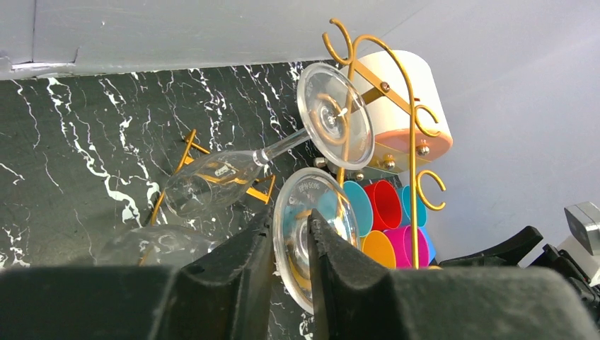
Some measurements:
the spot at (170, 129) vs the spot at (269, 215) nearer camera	The spot at (269, 215).
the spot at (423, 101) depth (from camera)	53.9 cm.
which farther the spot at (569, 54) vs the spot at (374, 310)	The spot at (569, 54).
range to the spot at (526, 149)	72.3 cm.
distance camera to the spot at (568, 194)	69.8 cm.
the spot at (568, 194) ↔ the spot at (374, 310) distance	91.5 cm.
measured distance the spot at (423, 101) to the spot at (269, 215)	49.7 cm.
